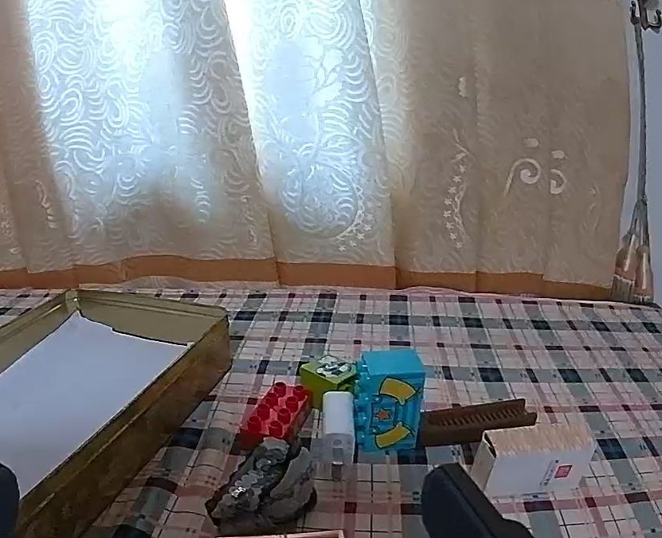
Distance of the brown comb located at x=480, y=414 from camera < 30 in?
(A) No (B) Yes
B

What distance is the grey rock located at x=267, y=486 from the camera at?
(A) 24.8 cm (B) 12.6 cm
A

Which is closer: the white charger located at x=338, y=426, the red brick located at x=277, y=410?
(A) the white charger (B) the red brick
A

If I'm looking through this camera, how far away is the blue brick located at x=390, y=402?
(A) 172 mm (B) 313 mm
B

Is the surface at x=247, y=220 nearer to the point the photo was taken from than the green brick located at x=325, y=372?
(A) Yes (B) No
B

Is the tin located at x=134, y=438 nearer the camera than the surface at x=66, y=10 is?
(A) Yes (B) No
A

